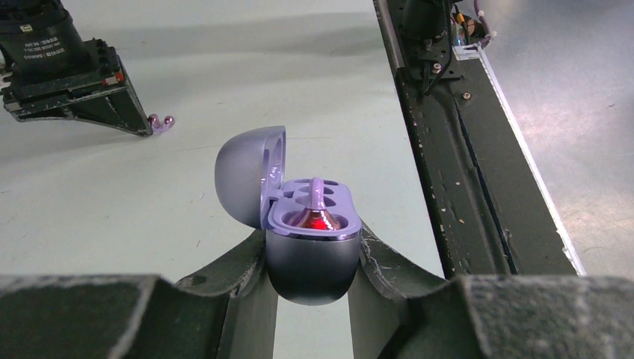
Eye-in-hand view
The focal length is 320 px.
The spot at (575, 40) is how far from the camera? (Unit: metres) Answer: 0.469
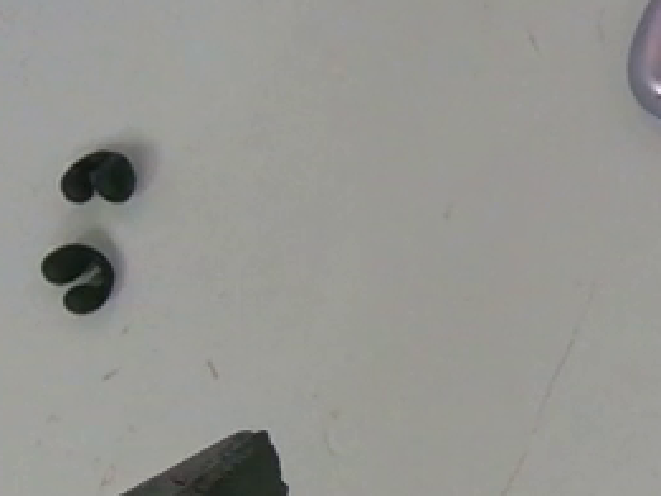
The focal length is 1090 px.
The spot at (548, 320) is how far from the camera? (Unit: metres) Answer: 0.418
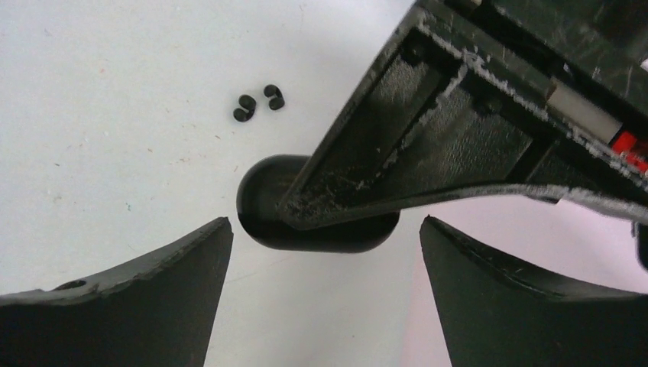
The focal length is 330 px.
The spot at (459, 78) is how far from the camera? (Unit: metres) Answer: 0.100
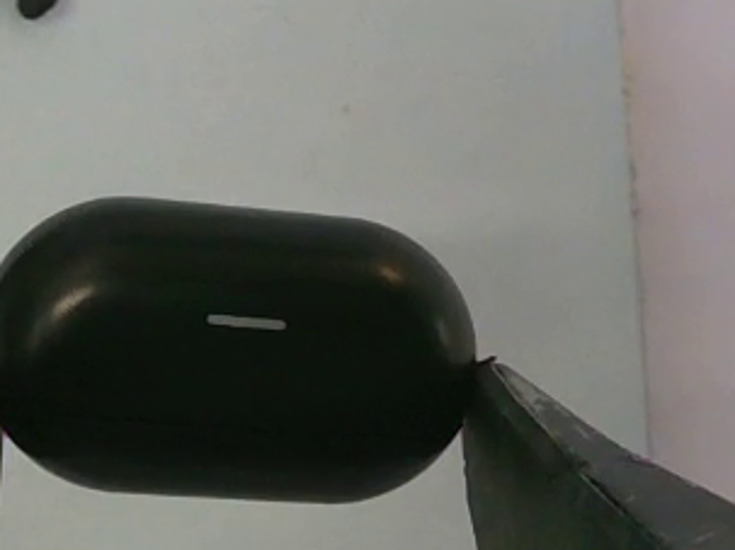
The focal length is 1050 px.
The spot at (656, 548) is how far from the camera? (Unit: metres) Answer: 0.085
